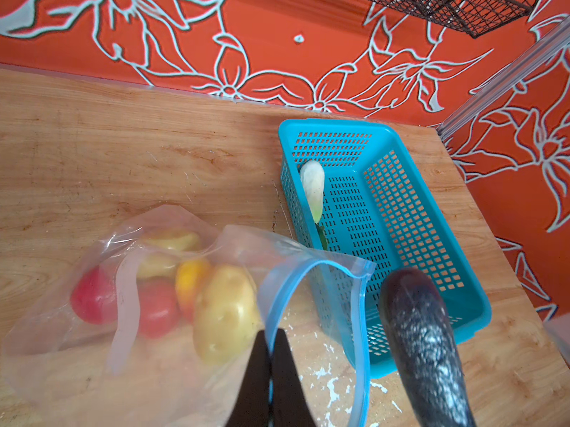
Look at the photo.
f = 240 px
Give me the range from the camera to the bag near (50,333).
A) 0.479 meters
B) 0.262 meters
B
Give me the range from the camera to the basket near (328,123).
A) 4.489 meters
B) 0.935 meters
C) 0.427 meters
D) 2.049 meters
C
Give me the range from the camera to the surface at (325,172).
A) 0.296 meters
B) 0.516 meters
B
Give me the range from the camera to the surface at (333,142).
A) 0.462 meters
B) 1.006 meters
A
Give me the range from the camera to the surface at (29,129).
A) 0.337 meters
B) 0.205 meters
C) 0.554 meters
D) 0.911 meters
A
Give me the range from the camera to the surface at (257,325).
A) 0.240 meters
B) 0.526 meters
A
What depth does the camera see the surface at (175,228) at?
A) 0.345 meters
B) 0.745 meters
A
